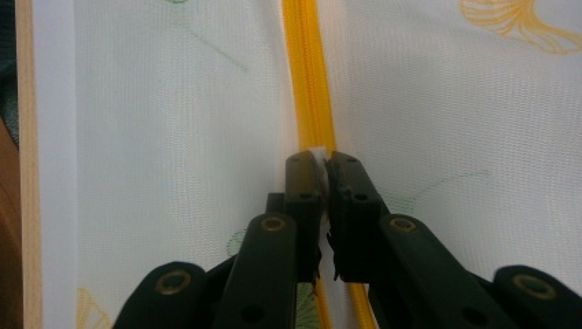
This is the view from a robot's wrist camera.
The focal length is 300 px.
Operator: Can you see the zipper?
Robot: yes
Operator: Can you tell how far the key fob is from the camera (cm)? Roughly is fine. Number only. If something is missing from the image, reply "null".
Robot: null
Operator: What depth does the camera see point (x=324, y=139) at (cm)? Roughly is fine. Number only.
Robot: 12
